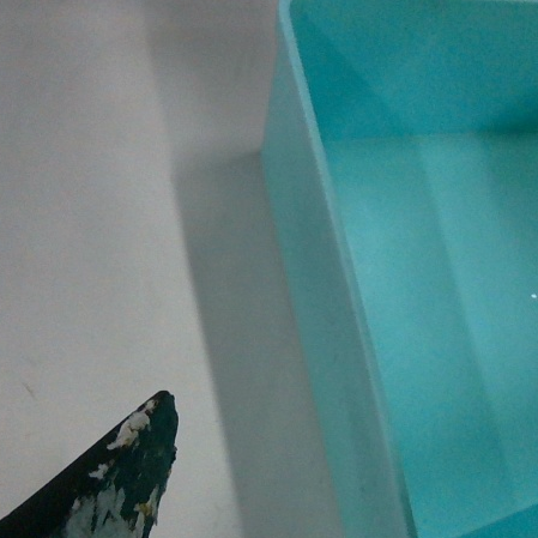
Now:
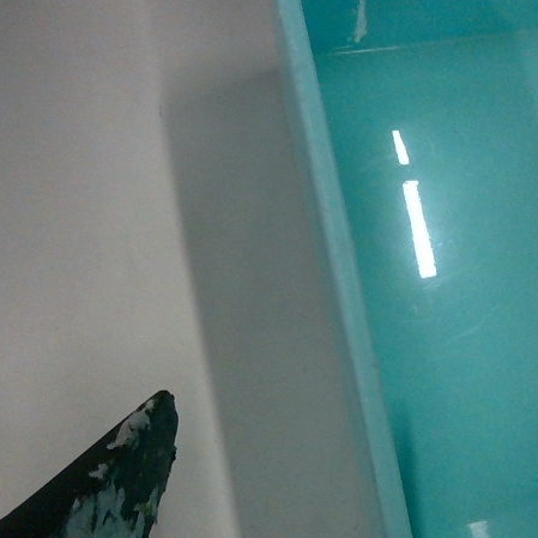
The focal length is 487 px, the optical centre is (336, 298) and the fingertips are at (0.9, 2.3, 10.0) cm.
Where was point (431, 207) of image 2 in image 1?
[368, 252]
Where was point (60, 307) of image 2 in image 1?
[94, 322]
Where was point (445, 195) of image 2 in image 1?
[374, 243]
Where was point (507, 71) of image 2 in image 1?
[411, 161]
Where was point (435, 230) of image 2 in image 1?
[369, 267]
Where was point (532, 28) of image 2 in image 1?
[426, 133]
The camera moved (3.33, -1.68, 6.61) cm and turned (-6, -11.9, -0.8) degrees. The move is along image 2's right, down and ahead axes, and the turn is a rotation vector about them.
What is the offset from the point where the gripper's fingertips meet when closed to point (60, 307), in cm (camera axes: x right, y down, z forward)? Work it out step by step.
Match in image 1: (94, 322)
Lens distortion: small
Without the rotation = (94, 322) rotated by (6, 11.9, 0.8) degrees = (210, 268)
Shift in x = 210 − 60 = 150 px
Pixels from centre = 210 − 336 = -126 px
Depth = (focal length × move right − pixels from centre × move ahead) ÷ shift = (487 × 3.33 − (-126) × 6.61) ÷ 150 = (1621.71 − (-832.86)) ÷ 150 = 2454.57 ÷ 150 = 16.4 cm
Right of the camera = (x − centre x) × depth ÷ focal length = (60 − 336) × 16.4 ÷ 487 = -9.3 cm
Down from the camera = (y − centre y) × depth ÷ focal length = (307 − 298) × 16.4 ÷ 487 = 0.3 cm
Offset = (right, down, depth) − fingertips = (-9.3, 0.3, 16.4) − (0.9, 2.3, 10.0) = (-10.2, -2.0, 6.4) cm
Would closing now pinch that exact spot? no
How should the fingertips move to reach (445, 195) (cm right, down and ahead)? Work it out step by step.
Match in image 1: (374, 243)
Lens distortion: small
Without the rotation = (374, 243) rotated by (6, 11.9, 0.8) degrees = (482, 188)
Shift in x = 482 − 445 = 37 px
Pixels from centre = 482 − 336 = 146 px
Depth = (focal length × move right − pixels from centre × move ahead) ÷ shift = (487 × 3.33 − 146 × 6.61) ÷ 37 = (1621.71 − 965.06) ÷ 37 = 656.65 ÷ 37 = 17.7 cm
Right of the camera = (x − centre x) × depth ÷ focal length = (445 − 336) × 17.7 ÷ 487 = 4.0 cm
Down from the camera = (y − centre y) × depth ÷ focal length = (195 − 298) × 17.7 ÷ 487 = -3.7 cm
Offset = (right, down, depth) − fingertips = (4.0, -3.7, 17.7) − (0.9, 2.3, 10.0) = (3.1, -6.0, 7.7) cm
Would closing now pinch that exact spot? no
